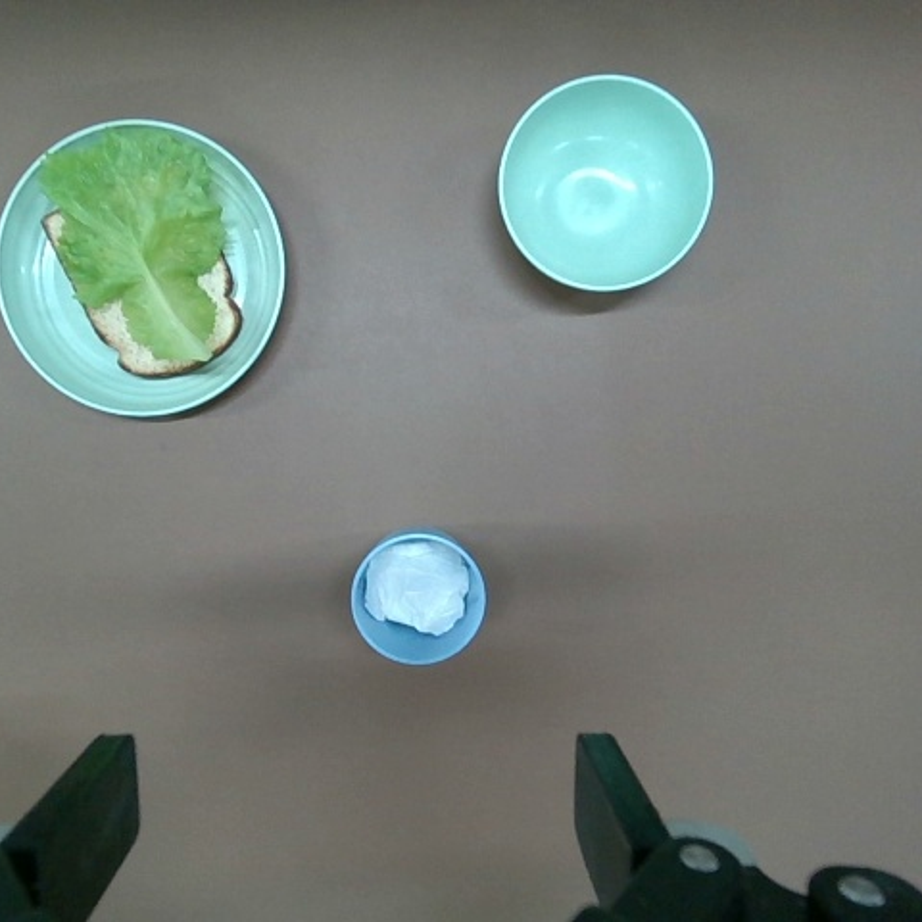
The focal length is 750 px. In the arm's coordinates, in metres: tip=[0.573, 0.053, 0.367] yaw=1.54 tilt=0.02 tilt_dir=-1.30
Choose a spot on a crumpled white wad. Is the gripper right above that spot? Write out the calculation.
Crumpled white wad: at (417, 586)
Going straight down, the gripper lands at: (402, 506)
Error right in the picture ≈ 0.010 m
Error up in the picture ≈ -0.045 m
Picture right, in the arm's axes = (cos(yaw), sin(yaw)) = (cos(1.54), sin(1.54)) = (0.031, 1.000)
Picture up, in the arm's axes = (-sin(yaw), cos(yaw)) = (-1.000, 0.031)
Move = error right × picture right + error up × picture up = 0.010 × (0.031, 1.000) + (-0.045) × (-1.000, 0.031) = (0.045, 0.009) m
Goal = tip + move = (0.573, 0.053) + (0.045, 0.009) = (0.618, 0.062) m
Distance to move = √(0.045² + 0.009²) = 0.046 m
Lined up (within 0.02 m)? 0.046 ≥ 0.02, so no
